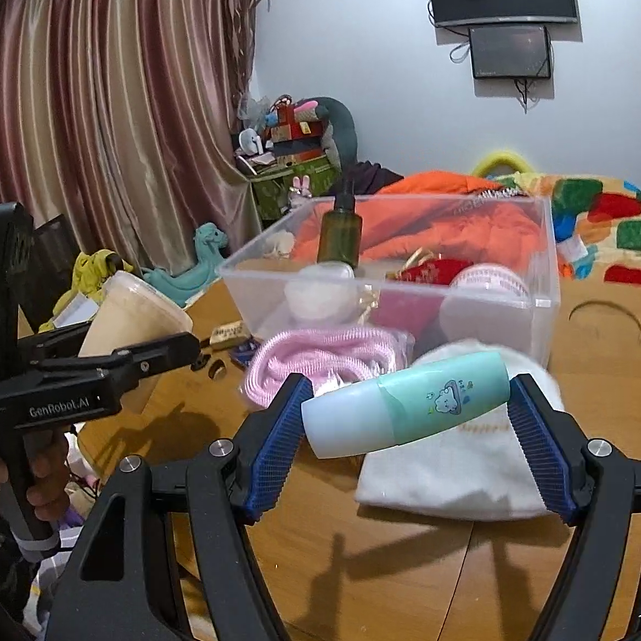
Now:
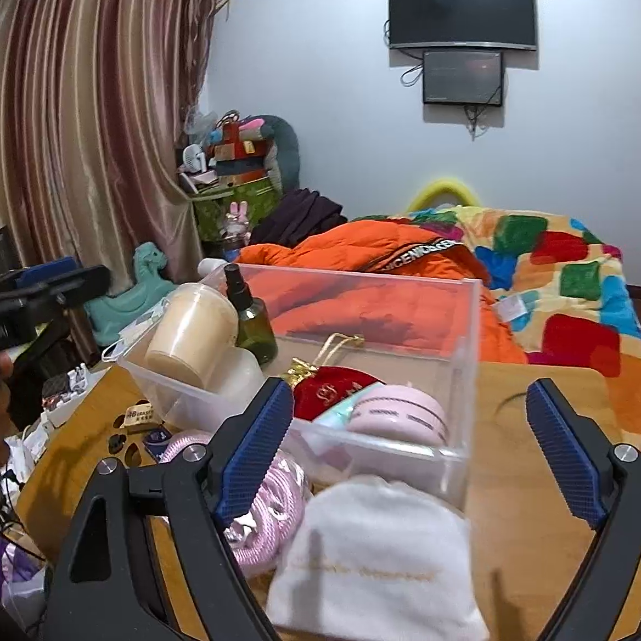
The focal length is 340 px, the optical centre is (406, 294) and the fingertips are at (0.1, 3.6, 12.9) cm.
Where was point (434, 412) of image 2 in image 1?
[522, 285]
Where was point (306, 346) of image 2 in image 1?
[392, 268]
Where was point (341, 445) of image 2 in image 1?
[444, 301]
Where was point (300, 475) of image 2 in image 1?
[403, 340]
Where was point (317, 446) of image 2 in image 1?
[421, 309]
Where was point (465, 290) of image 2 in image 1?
[538, 206]
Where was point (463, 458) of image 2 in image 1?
[553, 306]
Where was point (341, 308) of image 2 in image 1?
[422, 238]
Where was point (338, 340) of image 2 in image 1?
[425, 253]
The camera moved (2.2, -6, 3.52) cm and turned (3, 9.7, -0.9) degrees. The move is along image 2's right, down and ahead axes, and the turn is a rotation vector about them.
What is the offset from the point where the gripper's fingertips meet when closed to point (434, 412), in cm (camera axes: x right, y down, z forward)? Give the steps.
Match in image 1: (522, 285)
Lens distortion: small
Corrected for the turn = (522, 285) rotated by (-3, -9.7, 0.9) degrees = (461, 304)
Shift in y = 304 - 412 = -108 px
Pixels from centre = 304 - 294 = 10 px
Depth = (focal length × move down - pixels from centre × move ahead) / shift = (340 × (-6) - 10 × 3.52) / (-108) = (-2040 - 35.2) / (-108) = -2075.2 / (-108) = 19.2 cm
Right of the camera ≈ 1.7 cm
Down from the camera ≈ 7.0 cm
From the fingertips = (right, down, depth) - fingertips = (1.7, 7.0, 19.2) - (0.1, 3.6, 12.9) = (1.6, 3.4, 6.3) cm
If I closed now, would that point be between the fingertips? no
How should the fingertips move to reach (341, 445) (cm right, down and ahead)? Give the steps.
Match in image 1: (444, 301)
Lens distortion: too large to triangulate
Depth ≈ 15.3 cm
Right of the camera ≈ -3.2 cm
Down from the camera ≈ 7.4 cm
From the fingertips = (right, down, depth) - fingertips = (-3.2, 7.4, 15.3) - (0.1, 3.6, 12.9) = (-3.3, 3.8, 2.4) cm
If I closed now, would that point be between the fingertips? no
